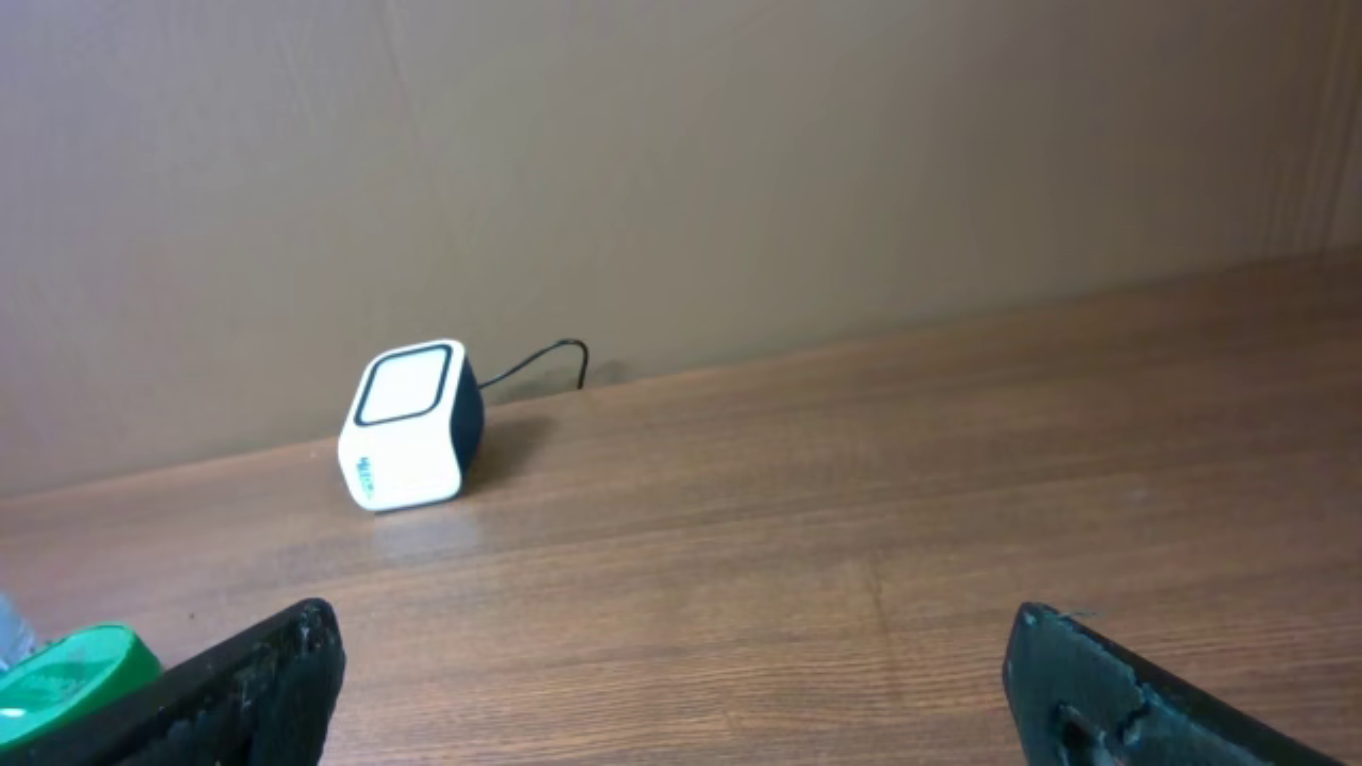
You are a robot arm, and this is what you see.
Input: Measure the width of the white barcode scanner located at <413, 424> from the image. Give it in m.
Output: 0.109 m.
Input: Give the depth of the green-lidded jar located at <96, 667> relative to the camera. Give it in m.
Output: 0.290 m.
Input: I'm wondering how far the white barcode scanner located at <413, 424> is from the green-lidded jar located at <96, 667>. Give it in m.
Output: 0.240 m.
